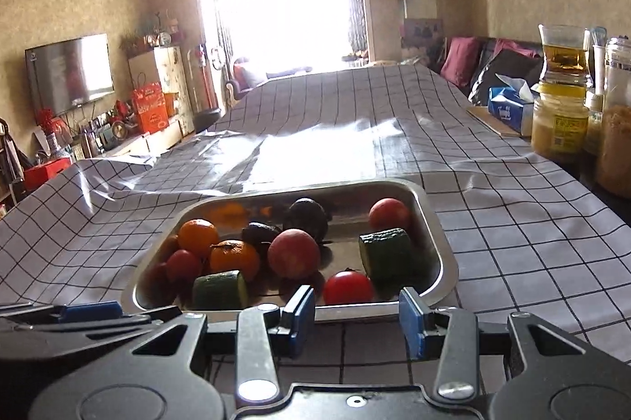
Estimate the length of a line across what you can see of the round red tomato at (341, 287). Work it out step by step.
Physical size ≈ 3.2 cm
Edges: (324, 287), (372, 287)
Apparent size = 372 − 324 = 48 px
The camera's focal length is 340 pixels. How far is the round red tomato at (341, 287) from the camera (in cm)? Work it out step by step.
Distance = focal length × physical size / apparent size = 340 × 3.2 / 48 = 22.7 cm
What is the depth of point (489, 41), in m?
2.676
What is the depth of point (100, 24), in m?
2.497
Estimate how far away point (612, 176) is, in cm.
32.7
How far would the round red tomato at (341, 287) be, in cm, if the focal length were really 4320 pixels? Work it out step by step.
Distance = focal length × physical size / apparent size = 4320 × 3.2 / 48 = 288.0 cm
